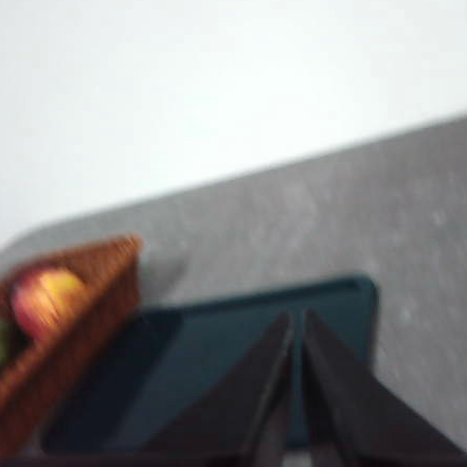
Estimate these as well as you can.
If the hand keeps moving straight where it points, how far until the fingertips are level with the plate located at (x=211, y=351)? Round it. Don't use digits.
Twenty-three centimetres.

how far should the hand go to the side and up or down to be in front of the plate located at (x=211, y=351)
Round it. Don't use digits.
Left by seven centimetres / down by nineteen centimetres.

